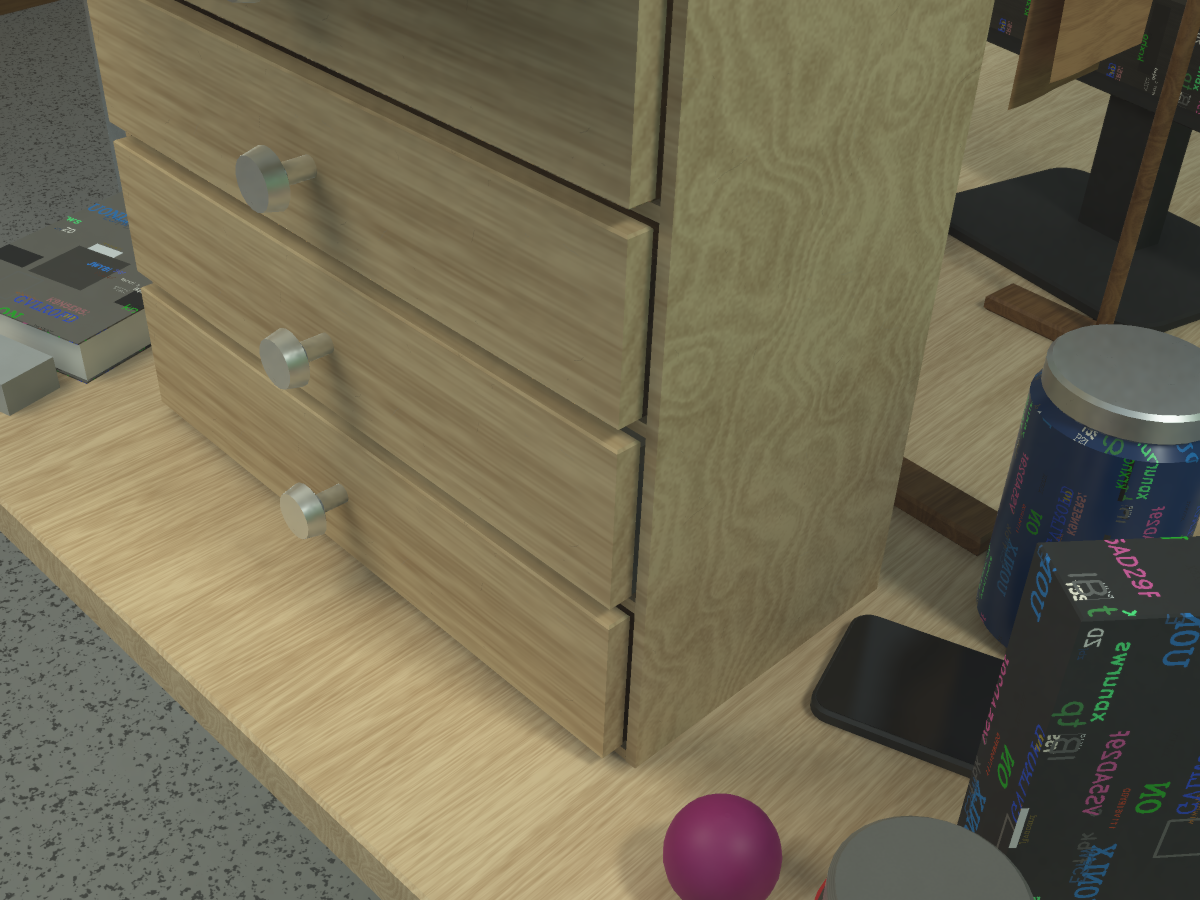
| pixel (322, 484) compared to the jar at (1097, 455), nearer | The jar at (1097, 455). |
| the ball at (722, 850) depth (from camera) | 20 in. |
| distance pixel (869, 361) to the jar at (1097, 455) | 4 in. |
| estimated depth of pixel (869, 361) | 23 in. |
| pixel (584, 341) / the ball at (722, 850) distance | 8 in. |
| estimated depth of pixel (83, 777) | 53 in. |
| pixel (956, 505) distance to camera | 29 in. |
